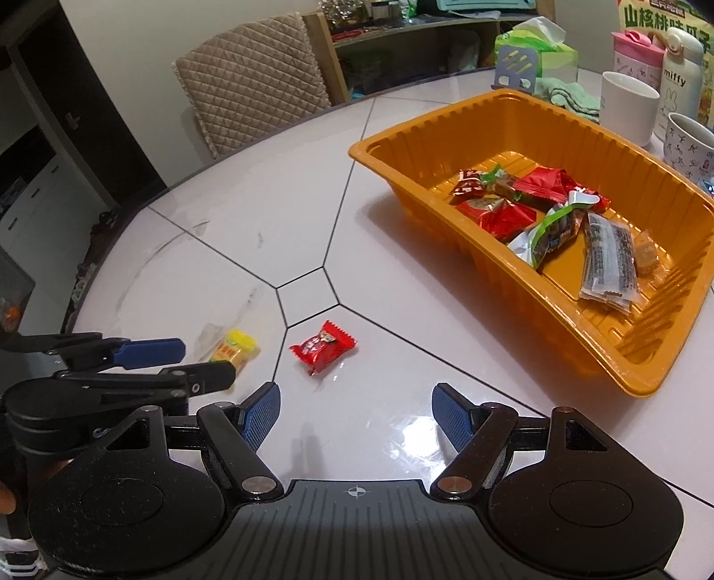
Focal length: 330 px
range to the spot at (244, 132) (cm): 95.1
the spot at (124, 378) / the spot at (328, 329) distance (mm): 143
